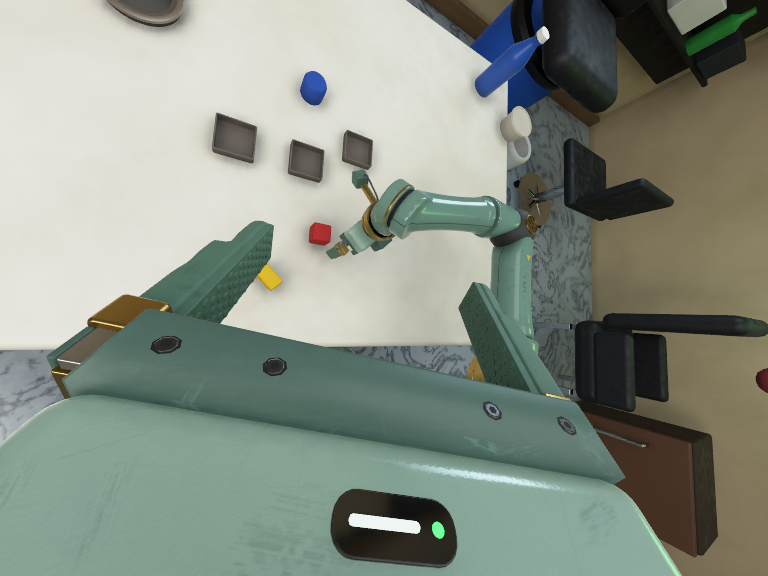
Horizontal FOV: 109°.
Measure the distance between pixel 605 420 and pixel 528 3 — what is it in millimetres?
2635

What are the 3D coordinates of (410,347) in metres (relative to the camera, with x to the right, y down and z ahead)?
(0.158, 0.355, 1.638)

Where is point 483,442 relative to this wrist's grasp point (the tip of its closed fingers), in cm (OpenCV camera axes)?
(2.6, 4.2, -9.5)

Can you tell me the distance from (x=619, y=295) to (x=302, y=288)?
10.167 ft

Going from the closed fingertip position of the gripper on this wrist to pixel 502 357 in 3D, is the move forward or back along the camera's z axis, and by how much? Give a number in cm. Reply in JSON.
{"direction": "back", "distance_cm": 4.0}

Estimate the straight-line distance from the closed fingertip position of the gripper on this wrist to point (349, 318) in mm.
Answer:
512

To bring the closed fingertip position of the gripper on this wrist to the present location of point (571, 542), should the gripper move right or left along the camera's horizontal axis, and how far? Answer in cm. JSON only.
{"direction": "right", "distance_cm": 3.7}

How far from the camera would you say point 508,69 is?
0.83m

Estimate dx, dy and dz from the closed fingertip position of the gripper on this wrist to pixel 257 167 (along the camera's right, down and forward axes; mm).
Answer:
(-257, -240, 417)

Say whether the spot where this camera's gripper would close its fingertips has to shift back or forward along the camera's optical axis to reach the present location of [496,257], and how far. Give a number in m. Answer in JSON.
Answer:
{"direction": "forward", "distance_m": 0.414}

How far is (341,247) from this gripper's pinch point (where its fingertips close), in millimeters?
380

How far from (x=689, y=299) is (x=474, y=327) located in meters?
3.14

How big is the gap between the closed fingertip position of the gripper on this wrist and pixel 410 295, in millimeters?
597

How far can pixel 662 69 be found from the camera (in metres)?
2.15

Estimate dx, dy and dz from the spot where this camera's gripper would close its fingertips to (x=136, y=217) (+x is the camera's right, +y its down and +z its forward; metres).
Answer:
(-0.417, -0.110, 0.317)

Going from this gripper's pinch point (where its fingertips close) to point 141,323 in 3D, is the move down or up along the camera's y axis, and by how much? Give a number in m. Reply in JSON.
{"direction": "down", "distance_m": 0.017}

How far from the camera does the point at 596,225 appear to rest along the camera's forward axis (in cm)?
279.6

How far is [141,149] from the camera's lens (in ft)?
1.57

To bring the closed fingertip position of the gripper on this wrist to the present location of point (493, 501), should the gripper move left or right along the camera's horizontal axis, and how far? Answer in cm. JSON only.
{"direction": "right", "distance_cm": 2.4}

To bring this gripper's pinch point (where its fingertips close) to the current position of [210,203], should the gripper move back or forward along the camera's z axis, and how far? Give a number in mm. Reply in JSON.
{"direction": "forward", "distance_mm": 372}
